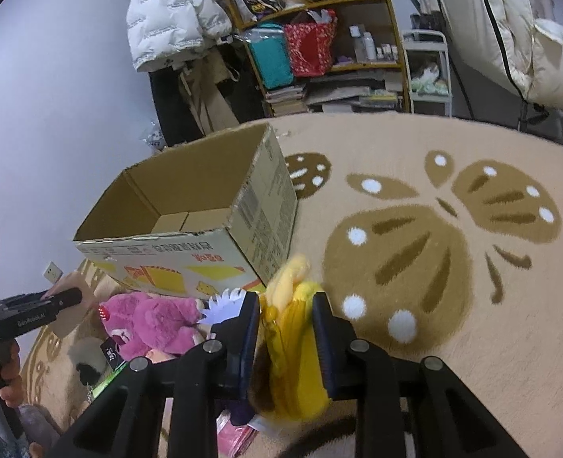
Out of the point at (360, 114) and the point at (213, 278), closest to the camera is the point at (213, 278).
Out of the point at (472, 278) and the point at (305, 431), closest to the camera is the point at (305, 431).
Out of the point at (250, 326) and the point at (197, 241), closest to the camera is the point at (250, 326).
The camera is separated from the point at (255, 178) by 18 cm.
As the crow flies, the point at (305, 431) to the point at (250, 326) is 12 cm.
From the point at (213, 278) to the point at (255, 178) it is 9 cm.
